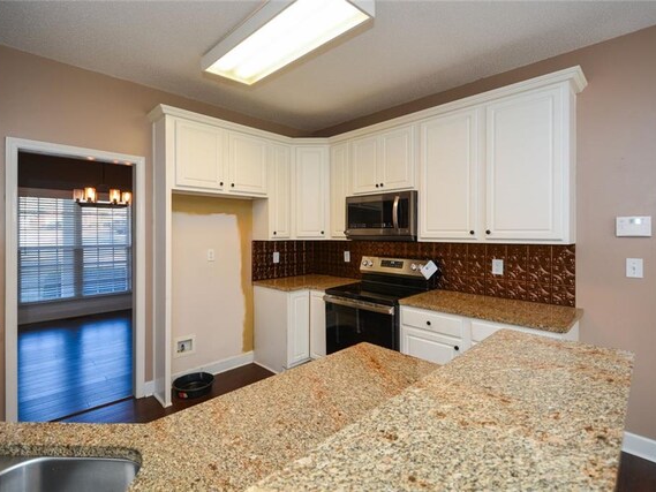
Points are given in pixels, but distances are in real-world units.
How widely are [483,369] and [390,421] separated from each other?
0.38 meters

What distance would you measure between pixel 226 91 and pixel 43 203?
4.78 meters

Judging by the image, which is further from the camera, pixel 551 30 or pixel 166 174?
pixel 166 174

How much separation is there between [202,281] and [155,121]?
1482 mm

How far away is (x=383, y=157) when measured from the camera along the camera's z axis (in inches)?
123

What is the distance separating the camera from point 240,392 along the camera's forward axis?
1028 millimetres

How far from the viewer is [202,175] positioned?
2877mm

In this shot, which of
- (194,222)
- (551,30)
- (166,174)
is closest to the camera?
(551,30)

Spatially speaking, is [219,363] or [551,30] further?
[219,363]

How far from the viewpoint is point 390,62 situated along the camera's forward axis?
8.38ft

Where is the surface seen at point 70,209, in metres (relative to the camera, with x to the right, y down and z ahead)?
(-4.57, -0.66, 5.98)

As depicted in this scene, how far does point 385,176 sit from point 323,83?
3.11 feet

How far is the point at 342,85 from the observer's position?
294 cm

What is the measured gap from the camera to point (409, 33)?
220cm

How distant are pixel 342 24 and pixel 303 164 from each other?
202cm

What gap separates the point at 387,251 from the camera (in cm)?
350

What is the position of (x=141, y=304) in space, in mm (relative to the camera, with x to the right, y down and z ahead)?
(-1575, 494, 2858)

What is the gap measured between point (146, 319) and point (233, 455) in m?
2.59

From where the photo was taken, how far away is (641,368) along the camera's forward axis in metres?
2.20

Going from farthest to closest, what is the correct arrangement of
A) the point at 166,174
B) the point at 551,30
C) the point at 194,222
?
the point at 194,222 > the point at 166,174 > the point at 551,30

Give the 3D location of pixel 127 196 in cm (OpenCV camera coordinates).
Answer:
(-300, -74, 506)

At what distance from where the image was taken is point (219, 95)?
3.11m

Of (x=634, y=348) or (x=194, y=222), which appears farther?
(x=194, y=222)
